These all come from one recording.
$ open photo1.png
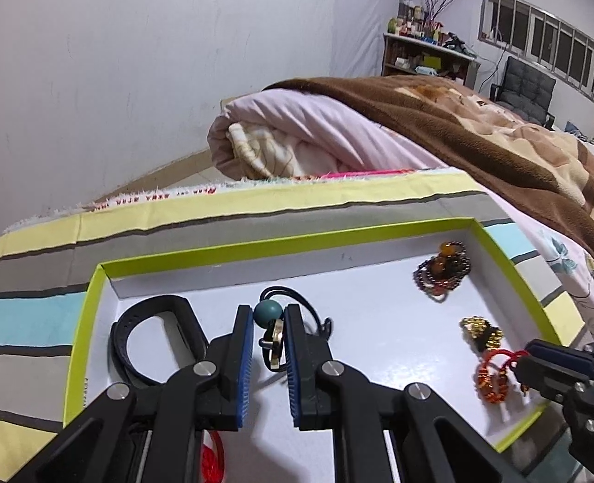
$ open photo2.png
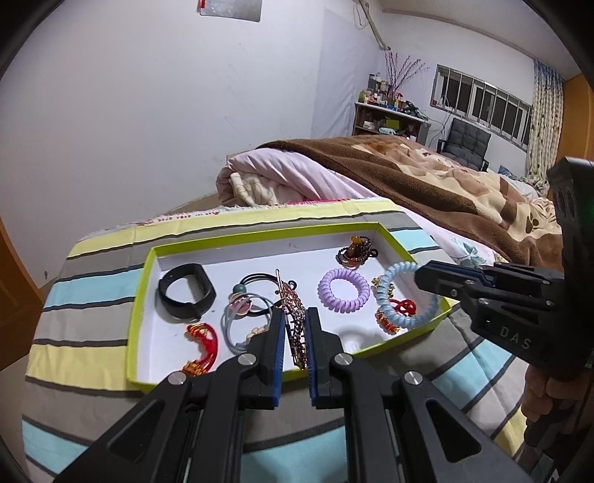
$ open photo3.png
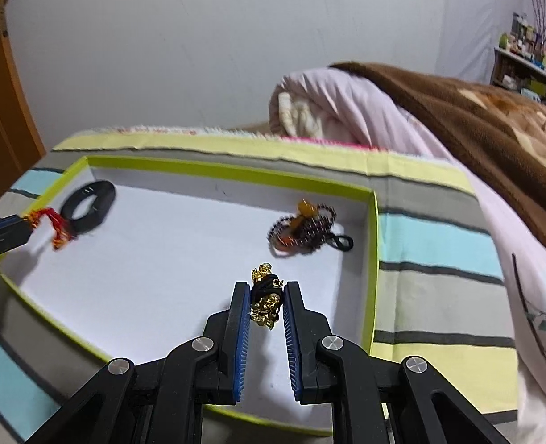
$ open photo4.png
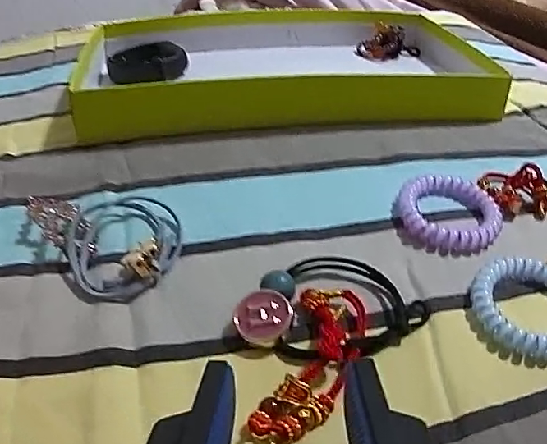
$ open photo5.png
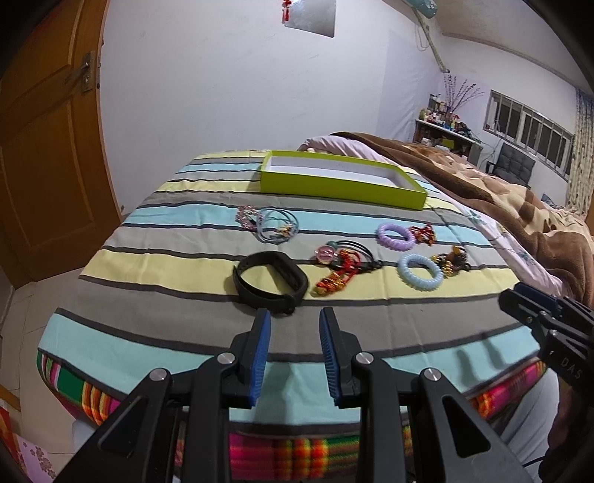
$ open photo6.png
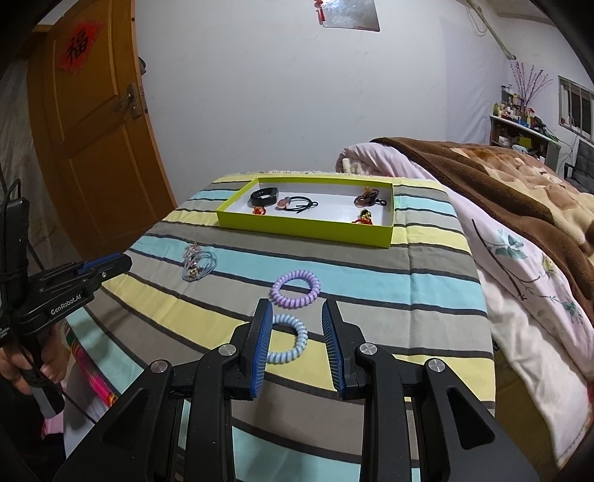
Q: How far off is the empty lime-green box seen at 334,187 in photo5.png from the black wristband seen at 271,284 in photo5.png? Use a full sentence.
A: Taking depth into account, the black wristband seen at 271,284 in photo5.png and the empty lime-green box seen at 334,187 in photo5.png are 7.9 inches apart.
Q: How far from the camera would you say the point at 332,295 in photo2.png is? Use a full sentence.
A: The point at 332,295 in photo2.png appears at a camera distance of 8.6 inches.
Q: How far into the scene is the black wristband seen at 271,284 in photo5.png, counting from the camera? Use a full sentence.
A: Measured from the camera, the black wristband seen at 271,284 in photo5.png is 7.6 inches away.
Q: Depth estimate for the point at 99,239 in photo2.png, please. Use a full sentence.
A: The camera is separated from the point at 99,239 in photo2.png by 10.3 inches.
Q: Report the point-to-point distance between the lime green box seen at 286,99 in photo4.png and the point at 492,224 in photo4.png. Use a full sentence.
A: A string stretched from the lime green box seen at 286,99 in photo4.png to the point at 492,224 in photo4.png would measure 5.2 inches.
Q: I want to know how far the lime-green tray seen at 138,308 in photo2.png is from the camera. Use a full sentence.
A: Judging by eye, the lime-green tray seen at 138,308 in photo2.png is 6.3 inches from the camera.
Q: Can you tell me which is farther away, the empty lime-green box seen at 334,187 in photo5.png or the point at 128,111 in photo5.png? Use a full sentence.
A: Out of the empty lime-green box seen at 334,187 in photo5.png and the point at 128,111 in photo5.png, the one further from the camera is the point at 128,111 in photo5.png.
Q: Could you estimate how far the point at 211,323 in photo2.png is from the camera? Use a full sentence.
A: The point at 211,323 in photo2.png sits 7.4 inches from the camera.
